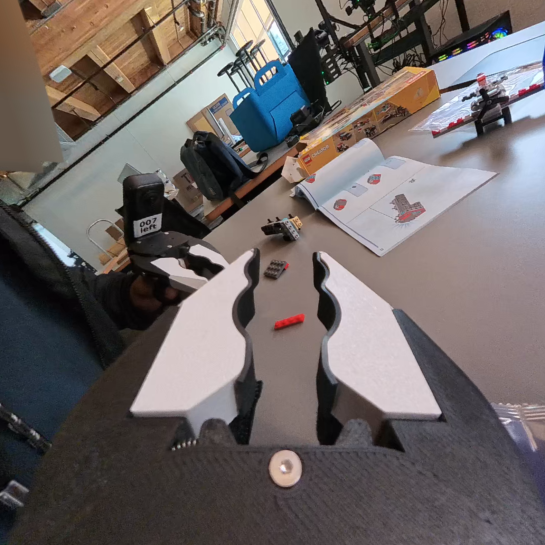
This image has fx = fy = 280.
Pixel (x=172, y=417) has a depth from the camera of 0.063 metres.
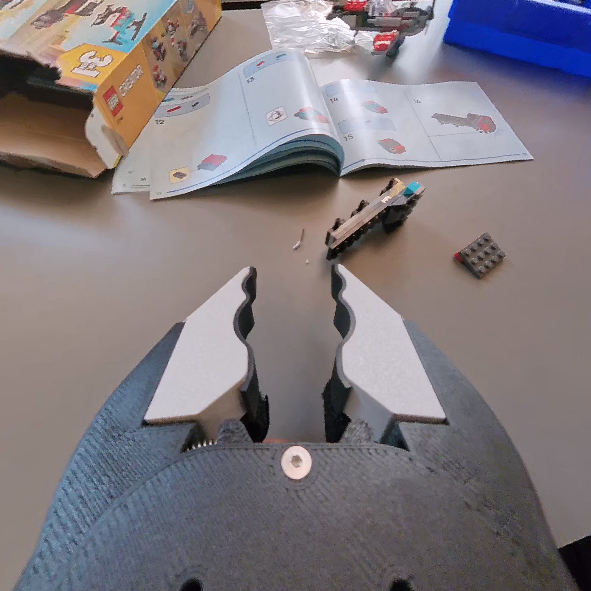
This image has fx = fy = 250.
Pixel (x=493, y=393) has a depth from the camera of 0.155 metres.
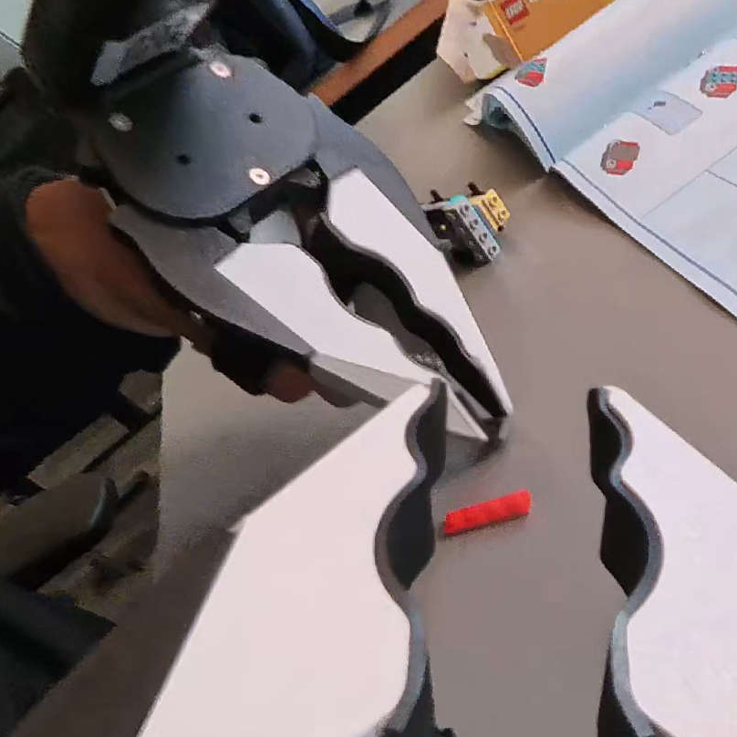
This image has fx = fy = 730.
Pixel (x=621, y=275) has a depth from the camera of 0.285 metres.
